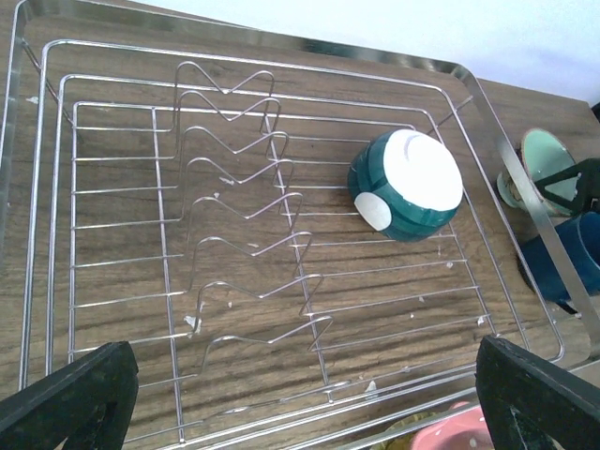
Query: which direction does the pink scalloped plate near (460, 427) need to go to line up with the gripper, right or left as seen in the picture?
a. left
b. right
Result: a.
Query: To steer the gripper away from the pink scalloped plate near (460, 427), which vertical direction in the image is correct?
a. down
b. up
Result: b.
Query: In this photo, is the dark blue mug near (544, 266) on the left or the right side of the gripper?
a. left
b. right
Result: b.
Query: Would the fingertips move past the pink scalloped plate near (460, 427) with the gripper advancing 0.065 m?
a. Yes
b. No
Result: b.
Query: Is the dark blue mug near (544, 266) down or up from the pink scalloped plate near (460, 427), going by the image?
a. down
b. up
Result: b.
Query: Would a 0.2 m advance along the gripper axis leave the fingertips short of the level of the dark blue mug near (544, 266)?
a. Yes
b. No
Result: a.
